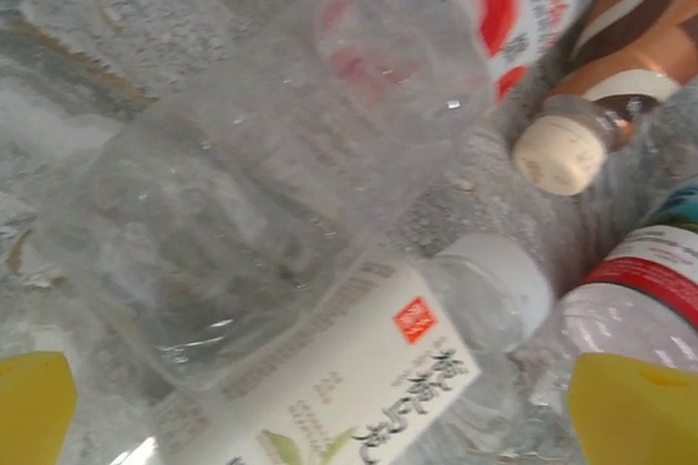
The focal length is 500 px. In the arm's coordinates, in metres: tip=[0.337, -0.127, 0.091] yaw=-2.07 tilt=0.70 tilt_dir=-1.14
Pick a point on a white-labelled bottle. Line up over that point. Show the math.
White-labelled bottle: at (338, 390)
Going straight down, the gripper lands at: (274, 356)
Offset right in the picture ≈ 0.019 m
Offset up in the picture ≈ -0.010 m
Picture right, in the arm's axes = (cos(yaw), sin(yaw)) = (cos(-2.07), sin(-2.07)) = (-0.479, -0.878)
Picture up, in the arm's axes = (-sin(yaw), cos(yaw)) = (0.878, -0.479)
Move = offset right × picture right + offset up × picture up = 0.019 × (-0.479, -0.878) + (-0.010) × (0.878, -0.479) = (-0.018, -0.012) m
Target = tip + move = (0.337, -0.127) + (-0.018, -0.012) = (0.319, -0.139) m
Distance to move = √((-0.018)² + (-0.012)²) = 0.022 m
Lined up before the move (within 0.02 m)? 0.022 ≥ 0.02, so no
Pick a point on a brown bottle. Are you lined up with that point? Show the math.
Brown bottle: at (642, 20)
Going straight down, the gripper lands at: (274, 356)
Offset right in the picture ≈ 0.162 m
Offset up in the picture ≈ 0.116 m
Picture right, in the arm's axes = (cos(yaw), sin(yaw)) = (cos(-2.07), sin(-2.07)) = (-0.479, -0.878)
Picture up, in the arm's axes = (-sin(yaw), cos(yaw)) = (0.878, -0.479)
Move = offset right × picture right + offset up × picture up = 0.162 × (-0.479, -0.878) + 0.116 × (0.878, -0.479) = (0.024, -0.198) m
Target = tip + move = (0.337, -0.127) + (0.024, -0.198) = (0.361, -0.325) m
Distance to move = √(0.024² + (-0.198)²) = 0.199 m
Lined up (within 0.02 m)? 0.199 ≥ 0.02, so no
